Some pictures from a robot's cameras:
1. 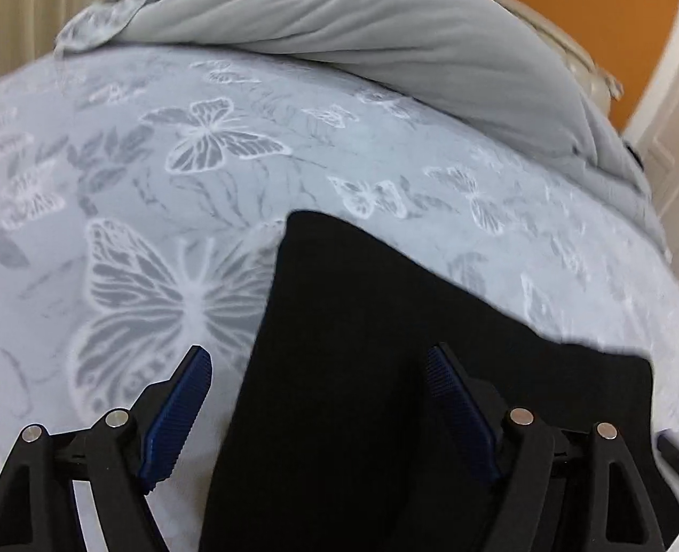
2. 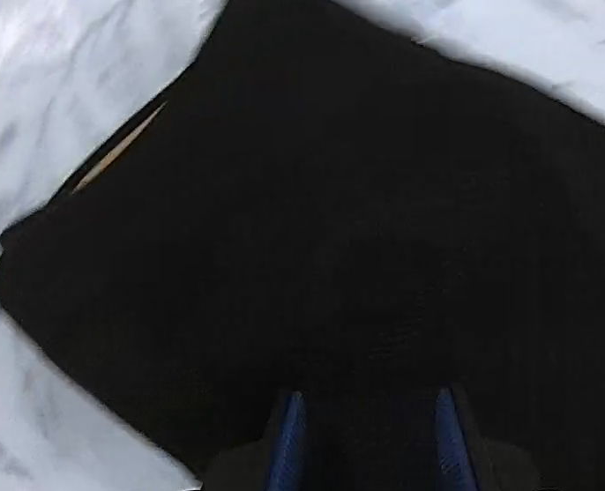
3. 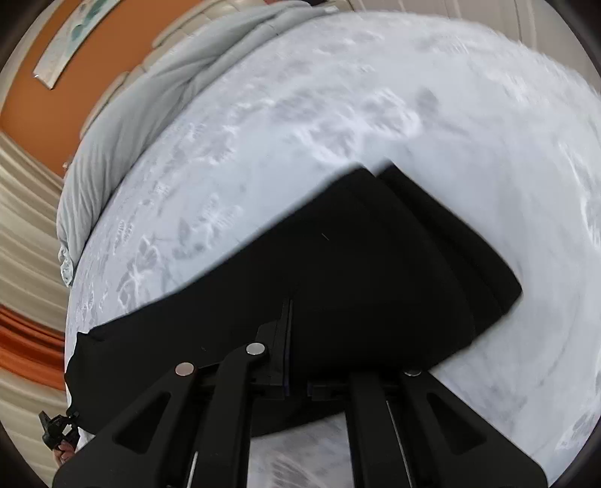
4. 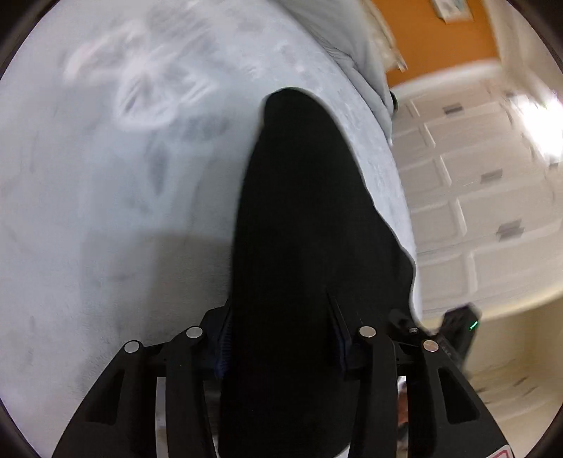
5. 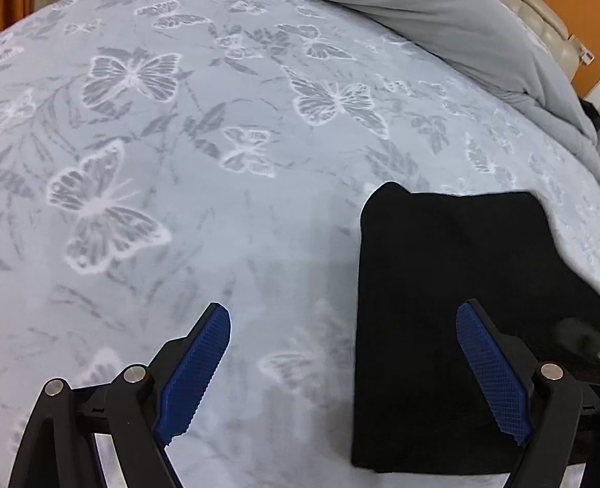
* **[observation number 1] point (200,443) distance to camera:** 120 millimeters
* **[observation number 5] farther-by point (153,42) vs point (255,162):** 51 millimeters
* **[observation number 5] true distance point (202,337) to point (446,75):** 826 millimeters
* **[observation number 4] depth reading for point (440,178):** 1312 millimeters
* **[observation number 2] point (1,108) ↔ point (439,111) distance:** 170 millimeters
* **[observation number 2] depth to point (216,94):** 183 millimeters
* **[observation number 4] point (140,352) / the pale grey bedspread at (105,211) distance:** 56 millimeters
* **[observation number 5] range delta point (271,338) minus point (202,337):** 113 millimeters
